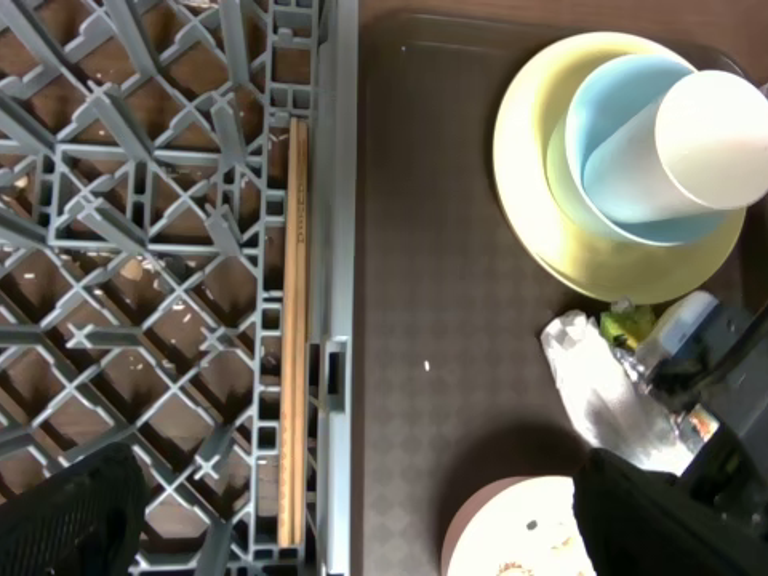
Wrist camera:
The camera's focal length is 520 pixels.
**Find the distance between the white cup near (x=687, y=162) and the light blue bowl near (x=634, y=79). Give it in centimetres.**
about 8.1 cm

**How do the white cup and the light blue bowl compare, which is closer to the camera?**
the white cup

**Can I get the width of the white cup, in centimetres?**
about 6.6 cm

